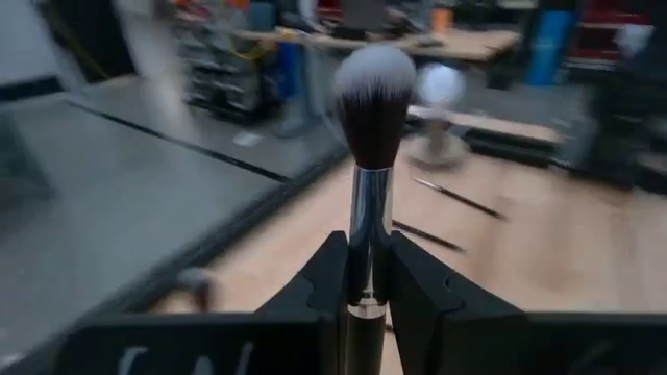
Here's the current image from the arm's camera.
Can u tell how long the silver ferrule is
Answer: 1.6 inches
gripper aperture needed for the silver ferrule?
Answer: 0.4 inches
